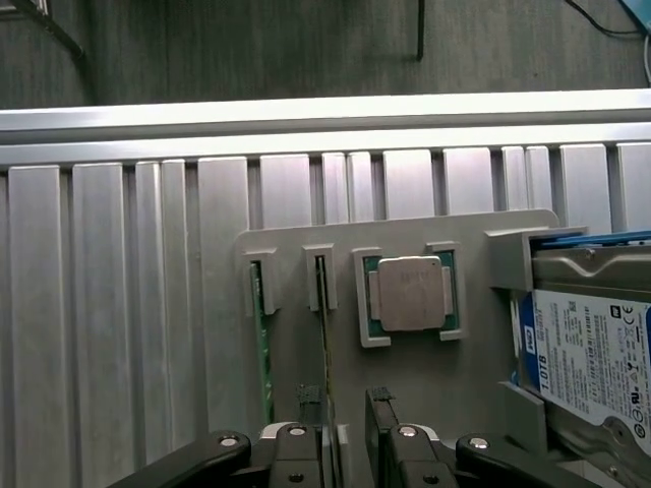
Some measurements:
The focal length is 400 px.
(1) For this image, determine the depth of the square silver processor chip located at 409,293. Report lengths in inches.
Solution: 9.3in
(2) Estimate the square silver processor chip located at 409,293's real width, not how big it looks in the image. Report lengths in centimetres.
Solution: 3.8cm
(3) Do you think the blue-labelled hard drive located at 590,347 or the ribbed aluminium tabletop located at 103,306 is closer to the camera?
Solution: the blue-labelled hard drive
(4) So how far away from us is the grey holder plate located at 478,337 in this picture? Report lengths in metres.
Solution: 0.252m
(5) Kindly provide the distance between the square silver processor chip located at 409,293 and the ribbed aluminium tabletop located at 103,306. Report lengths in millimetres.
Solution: 190mm
